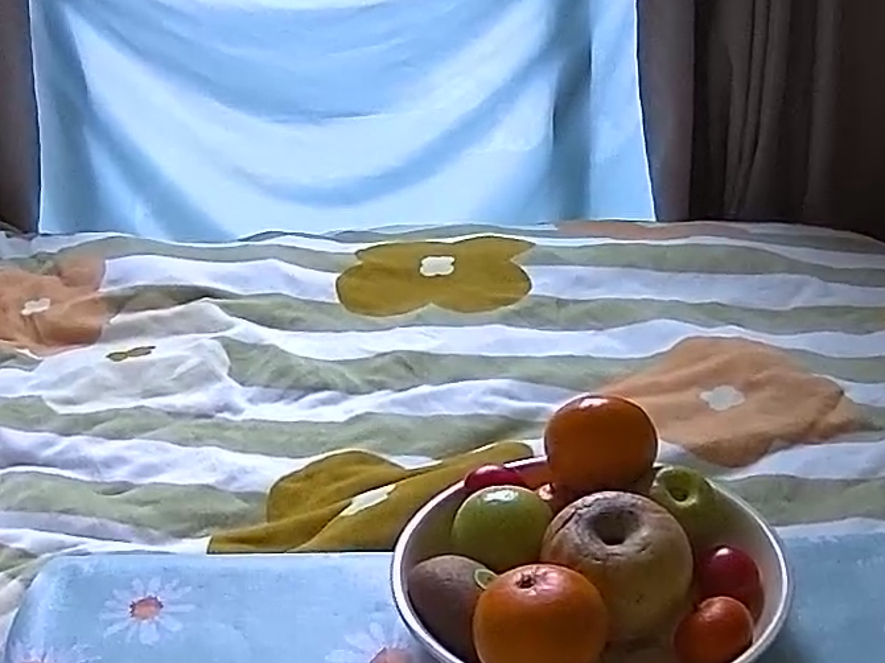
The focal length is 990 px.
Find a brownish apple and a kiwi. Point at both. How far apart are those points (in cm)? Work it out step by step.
Brownish apple: pixel (621, 555), depth ≈ 43.7 cm
Kiwi: pixel (445, 591), depth ≈ 45.0 cm
Difference across the image ≈ 8.1 cm
Depth difference = 45.0 − 43.7 = 1.3 cm
Distance = √(difference across the image² + depth difference²) = √(8.1² + 1.3²) = 8.2 cm
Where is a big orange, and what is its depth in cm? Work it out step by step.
Pixel: (601, 445)
Opposite edges: (545, 451), (658, 436)
Size in pixels = √((658 − 545)² + (451 − 436)²) = 114 px
Physical size ≈ 6.0 cm
Distance from the camera = focal length × physical size / size in pixels = 990 × 6.0 / 114 = 52.1 cm
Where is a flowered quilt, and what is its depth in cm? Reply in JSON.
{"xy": [178, 377], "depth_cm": 111.1}
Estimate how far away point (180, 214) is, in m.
1.71
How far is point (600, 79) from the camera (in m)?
1.64
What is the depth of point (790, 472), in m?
0.91
